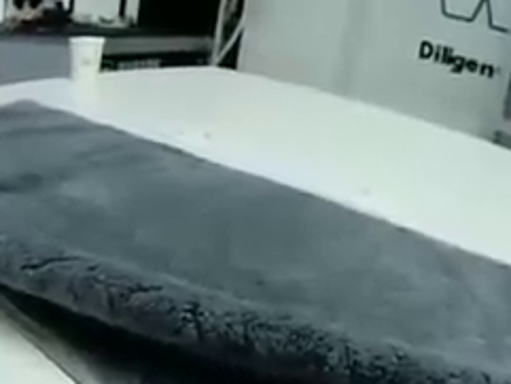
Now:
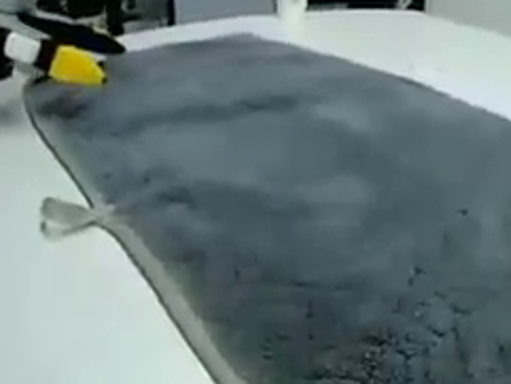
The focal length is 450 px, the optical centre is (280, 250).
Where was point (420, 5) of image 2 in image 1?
[233, 58]
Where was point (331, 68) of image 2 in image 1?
[98, 136]
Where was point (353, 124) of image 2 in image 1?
[93, 200]
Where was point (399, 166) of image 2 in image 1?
[126, 245]
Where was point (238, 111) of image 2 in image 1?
out of view
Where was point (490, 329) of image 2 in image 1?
out of view
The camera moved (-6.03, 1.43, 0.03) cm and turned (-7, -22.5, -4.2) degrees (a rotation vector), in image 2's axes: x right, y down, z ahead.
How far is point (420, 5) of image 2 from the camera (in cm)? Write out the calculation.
Same point in image 1: (233, 58)
Lens distortion: too large to triangulate
Estimated depth ≈ 245.3 cm
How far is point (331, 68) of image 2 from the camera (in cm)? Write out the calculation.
Same point in image 1: (98, 136)
Lens distortion: too large to triangulate
Estimated depth ≈ 46.4 cm
